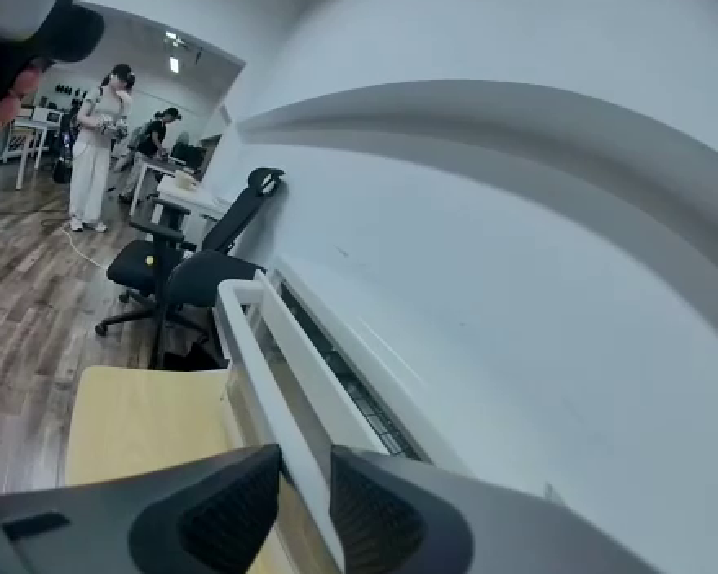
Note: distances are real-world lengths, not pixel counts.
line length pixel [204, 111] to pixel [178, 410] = 565.5 centimeters.
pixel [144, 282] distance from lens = 89.1 centimeters.
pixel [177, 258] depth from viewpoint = 103.4 centimeters.
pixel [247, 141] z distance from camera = 210.8 centimeters.
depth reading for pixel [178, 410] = 27.3 centimeters.
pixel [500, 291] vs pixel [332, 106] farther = Pixel [332, 106].
